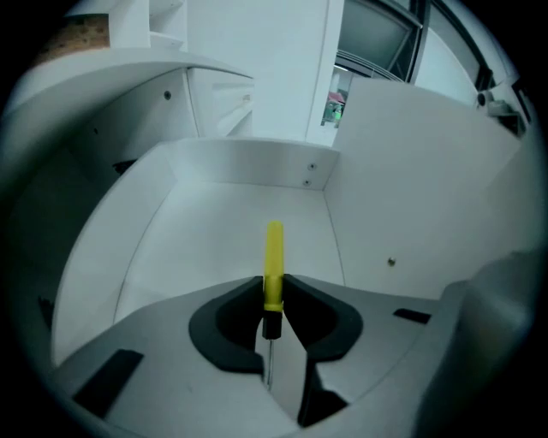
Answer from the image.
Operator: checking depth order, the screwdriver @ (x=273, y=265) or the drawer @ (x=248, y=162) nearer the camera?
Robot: screwdriver
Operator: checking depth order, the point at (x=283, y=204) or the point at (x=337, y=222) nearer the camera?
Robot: point at (x=337, y=222)
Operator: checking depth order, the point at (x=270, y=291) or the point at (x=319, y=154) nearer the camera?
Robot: point at (x=270, y=291)
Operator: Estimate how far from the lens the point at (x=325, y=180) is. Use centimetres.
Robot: 20.3
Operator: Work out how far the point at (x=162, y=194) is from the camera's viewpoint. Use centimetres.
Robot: 16.8
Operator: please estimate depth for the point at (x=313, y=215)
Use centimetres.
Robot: 19.1
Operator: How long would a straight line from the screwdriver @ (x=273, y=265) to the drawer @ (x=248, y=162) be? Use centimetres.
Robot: 15.4
